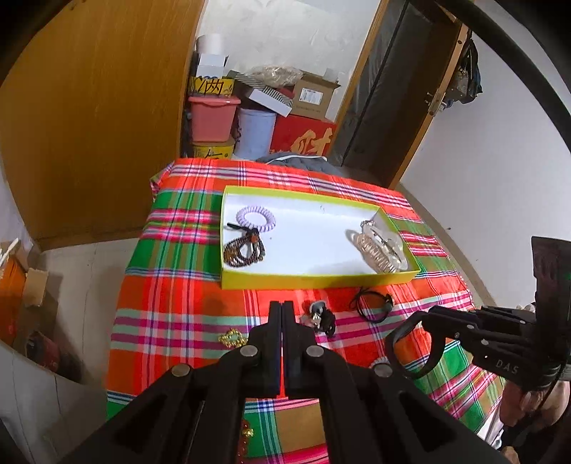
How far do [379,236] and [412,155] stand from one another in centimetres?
110.2

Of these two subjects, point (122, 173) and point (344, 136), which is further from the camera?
point (344, 136)

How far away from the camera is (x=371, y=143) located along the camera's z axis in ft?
5.997

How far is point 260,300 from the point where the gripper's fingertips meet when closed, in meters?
0.101

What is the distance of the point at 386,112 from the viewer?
1577 mm

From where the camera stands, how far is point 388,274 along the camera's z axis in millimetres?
263

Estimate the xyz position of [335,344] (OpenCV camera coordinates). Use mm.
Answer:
(55, 101, 212)

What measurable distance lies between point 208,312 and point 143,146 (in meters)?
0.639

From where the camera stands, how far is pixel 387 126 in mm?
1706

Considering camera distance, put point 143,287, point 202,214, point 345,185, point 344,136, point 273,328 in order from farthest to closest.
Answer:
point 344,136, point 345,185, point 202,214, point 143,287, point 273,328

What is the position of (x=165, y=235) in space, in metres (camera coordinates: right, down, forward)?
(-0.149, -0.017, 0.250)

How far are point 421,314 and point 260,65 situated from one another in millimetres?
1114

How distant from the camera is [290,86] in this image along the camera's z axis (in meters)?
0.868

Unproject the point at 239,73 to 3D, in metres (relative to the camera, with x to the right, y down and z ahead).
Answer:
(-0.190, -0.776, 0.726)

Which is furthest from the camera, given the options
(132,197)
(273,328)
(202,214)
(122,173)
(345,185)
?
(132,197)

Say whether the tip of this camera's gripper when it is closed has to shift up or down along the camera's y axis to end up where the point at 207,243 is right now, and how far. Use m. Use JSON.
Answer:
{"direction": "up", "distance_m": 0.041}

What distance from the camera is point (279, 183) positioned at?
0.398 m

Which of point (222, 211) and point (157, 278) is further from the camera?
point (222, 211)

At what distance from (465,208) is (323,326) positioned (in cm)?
189.8

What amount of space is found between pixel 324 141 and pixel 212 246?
1202mm

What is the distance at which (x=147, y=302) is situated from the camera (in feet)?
0.610

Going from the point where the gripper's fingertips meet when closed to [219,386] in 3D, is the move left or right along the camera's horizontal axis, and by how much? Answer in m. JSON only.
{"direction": "left", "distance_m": 0.020}

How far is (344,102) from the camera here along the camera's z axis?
1171 millimetres

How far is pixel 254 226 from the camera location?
0.289 meters

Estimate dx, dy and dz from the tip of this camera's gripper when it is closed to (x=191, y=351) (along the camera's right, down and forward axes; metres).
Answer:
(-0.082, 0.057, 0.040)

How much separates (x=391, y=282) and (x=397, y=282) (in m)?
0.014
